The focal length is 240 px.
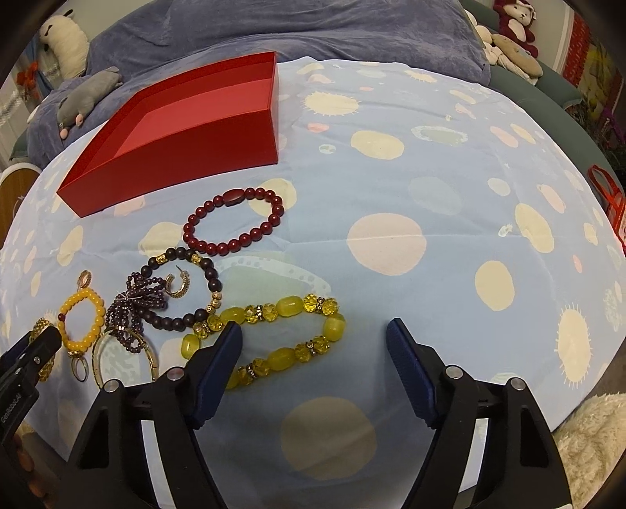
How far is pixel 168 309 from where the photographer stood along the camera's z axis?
126 mm

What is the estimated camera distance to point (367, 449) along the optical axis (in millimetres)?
89

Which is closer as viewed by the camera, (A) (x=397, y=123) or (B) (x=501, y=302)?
(B) (x=501, y=302)

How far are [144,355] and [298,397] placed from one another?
0.10 m

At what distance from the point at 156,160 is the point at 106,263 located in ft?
0.30

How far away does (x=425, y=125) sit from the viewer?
211mm

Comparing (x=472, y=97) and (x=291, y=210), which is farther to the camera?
(x=472, y=97)

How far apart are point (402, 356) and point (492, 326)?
72 mm

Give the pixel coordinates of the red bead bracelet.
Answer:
(234, 227)

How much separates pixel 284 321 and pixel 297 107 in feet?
0.75

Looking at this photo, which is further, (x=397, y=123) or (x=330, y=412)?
(x=397, y=123)

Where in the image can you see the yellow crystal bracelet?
[273, 336]

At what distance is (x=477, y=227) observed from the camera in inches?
5.74

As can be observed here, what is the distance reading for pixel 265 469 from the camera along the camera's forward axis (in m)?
0.09

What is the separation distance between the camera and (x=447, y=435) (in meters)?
0.04

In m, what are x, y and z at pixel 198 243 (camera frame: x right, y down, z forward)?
(-0.073, -0.013, 0.141)

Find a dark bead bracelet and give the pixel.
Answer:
[187, 289]

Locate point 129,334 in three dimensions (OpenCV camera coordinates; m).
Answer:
(-0.118, 0.045, 0.117)

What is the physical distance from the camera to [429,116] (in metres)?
0.22

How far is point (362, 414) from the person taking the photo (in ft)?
0.32
